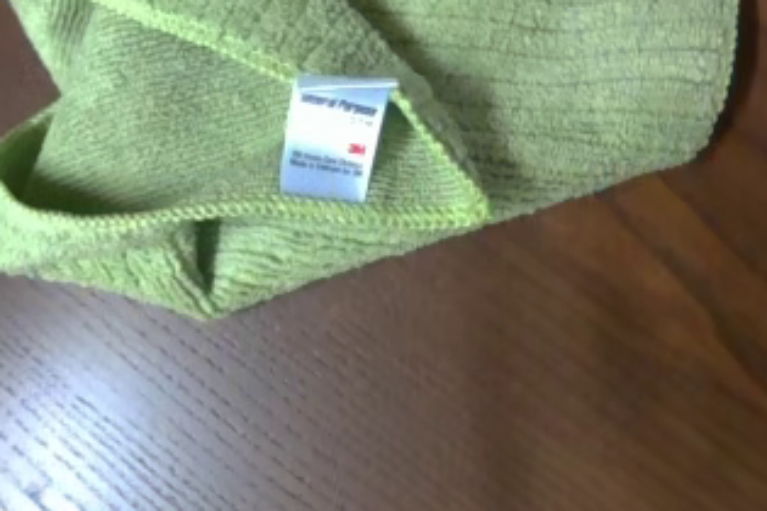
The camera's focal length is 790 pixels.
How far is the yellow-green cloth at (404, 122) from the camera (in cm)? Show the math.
Actual size ≈ 17.9 cm
Opposite edges: (28, 122), (712, 122)
Size in the image = 712 - 28 = 684 px
Depth = focal length * actual size / size in the image = 790 * 17.9 / 684 = 20.7 cm
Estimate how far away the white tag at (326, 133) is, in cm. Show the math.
Actual size ≈ 2.1 cm
Opposite edges: (288, 128), (375, 141)
Size in the image = sqrt((375 - 288)^2 + (141 - 128)^2) = 88 px
Depth = focal length * actual size / size in the image = 790 * 2.1 / 88 = 18.9 cm
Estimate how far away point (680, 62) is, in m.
0.196
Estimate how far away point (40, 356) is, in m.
0.238
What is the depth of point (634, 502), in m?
0.214
